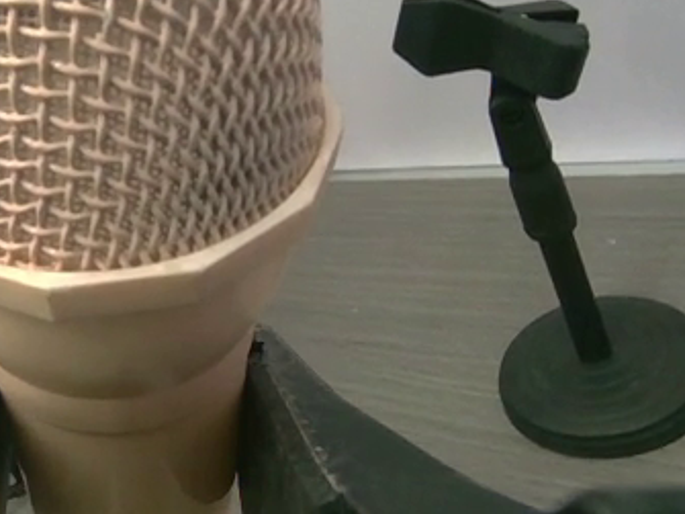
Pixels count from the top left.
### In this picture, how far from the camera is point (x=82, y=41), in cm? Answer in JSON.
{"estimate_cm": 8}

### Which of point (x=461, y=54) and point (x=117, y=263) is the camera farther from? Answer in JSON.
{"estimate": "point (x=461, y=54)"}

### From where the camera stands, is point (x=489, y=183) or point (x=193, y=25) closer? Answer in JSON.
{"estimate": "point (x=193, y=25)"}

